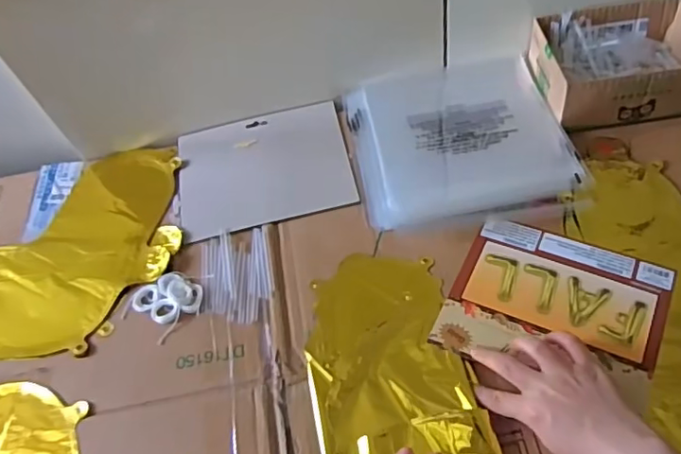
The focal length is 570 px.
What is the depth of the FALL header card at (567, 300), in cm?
54.4
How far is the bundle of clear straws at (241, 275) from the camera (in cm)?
58.2
